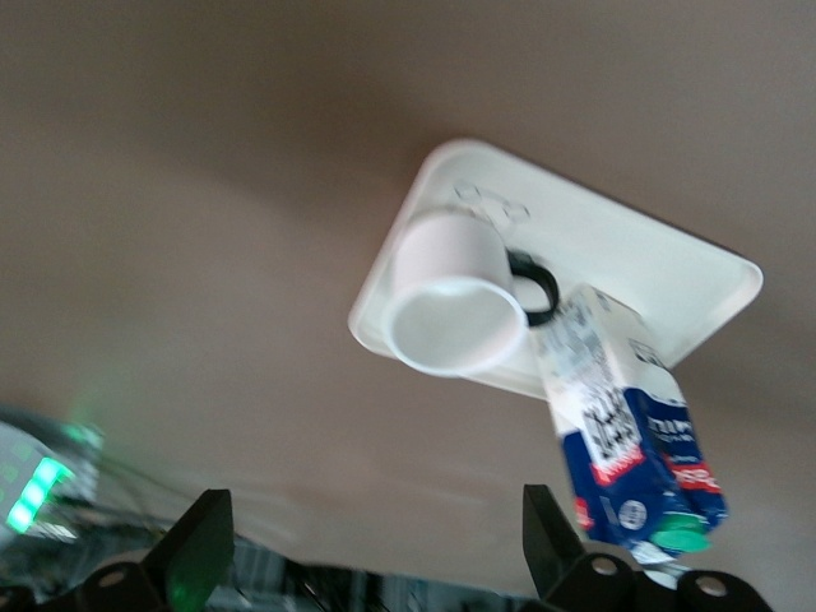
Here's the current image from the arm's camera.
From the camera's perspective on the wrist, up or down to point at the cup near column 454, row 318? Use a full sentence. Answer: In the wrist camera image, pointing straight at the cup near column 454, row 318 requires the gripper to move up.
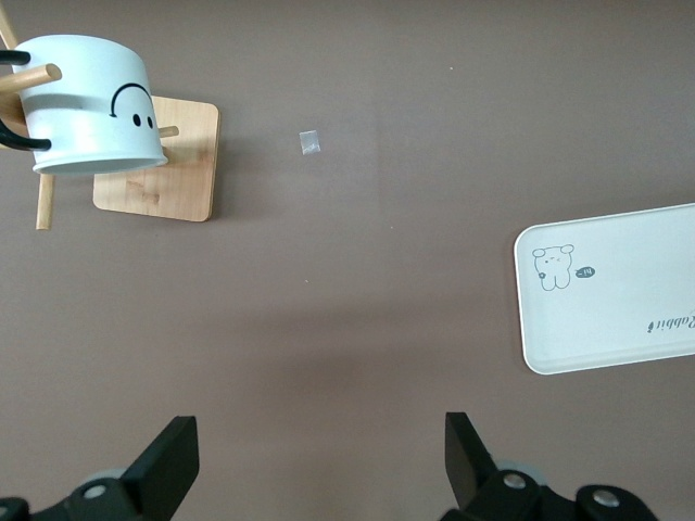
From the camera's perspective on the wrist, up or down to point at the cup near column 90, row 118? Use a full sentence. Answer: In the wrist camera image, pointing straight at the cup near column 90, row 118 requires the gripper to move up.
